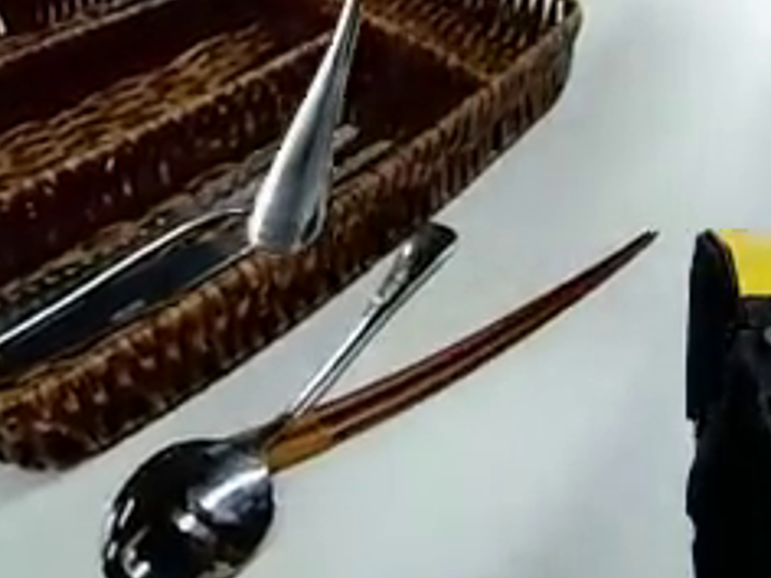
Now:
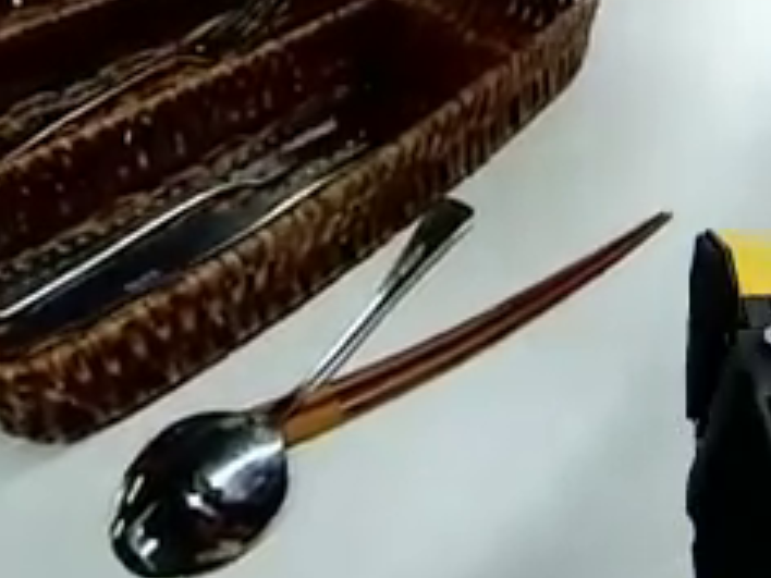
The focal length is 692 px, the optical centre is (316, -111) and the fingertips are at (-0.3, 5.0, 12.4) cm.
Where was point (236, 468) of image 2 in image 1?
[225, 492]
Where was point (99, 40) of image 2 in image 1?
[83, 70]
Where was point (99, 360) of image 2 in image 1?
[86, 391]
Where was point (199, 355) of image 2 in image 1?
[184, 384]
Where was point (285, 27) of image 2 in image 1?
[267, 55]
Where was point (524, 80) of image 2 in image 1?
[506, 104]
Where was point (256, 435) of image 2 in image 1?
[243, 461]
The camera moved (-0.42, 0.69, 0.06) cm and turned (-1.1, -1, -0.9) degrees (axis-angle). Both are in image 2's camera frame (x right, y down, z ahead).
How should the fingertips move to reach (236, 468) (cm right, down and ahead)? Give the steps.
Same point in image 1: (225, 492)
Lens distortion: too large to triangulate
Depth by eye: about 15.2 cm
Right of the camera: about -2.4 cm
Down from the camera: about 17.3 cm
From the fingertips = (right, down, depth) - fingertips = (-2.4, 17.3, 15.2) - (-0.3, 5.0, 12.4) = (-2.1, 12.3, 2.8) cm
Between the fingers? no
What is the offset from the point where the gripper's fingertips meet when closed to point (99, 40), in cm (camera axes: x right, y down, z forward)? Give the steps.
Same point in image 1: (83, 70)
Lens distortion: too large to triangulate
Depth by eye: about 34.7 cm
Right of the camera: about -11.5 cm
Down from the camera: about 8.0 cm
From the fingertips = (right, down, depth) - fingertips = (-11.5, 8.0, 34.7) - (-0.3, 5.0, 12.4) = (-11.2, 3.0, 22.3) cm
Between the fingers? no
